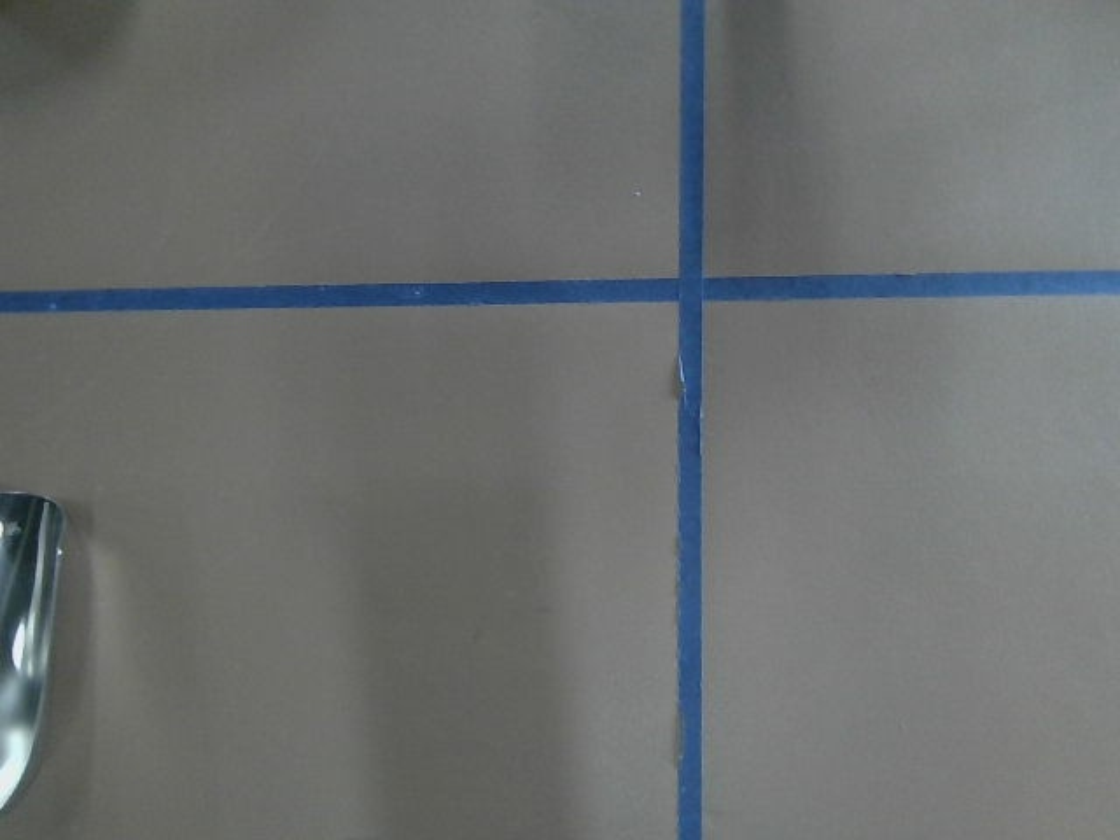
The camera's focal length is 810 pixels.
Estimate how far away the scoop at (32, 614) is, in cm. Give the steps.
Physical span ~ 12.3 cm
Edges: (32, 494), (32, 770)
Span in pixels = 770 - 494 = 276 px
Distance = focal length * physical span / span in pixels = 810 * 12.3 / 276 = 36.1 cm
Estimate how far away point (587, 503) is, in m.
0.350
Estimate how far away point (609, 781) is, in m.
0.351
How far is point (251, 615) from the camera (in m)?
0.363
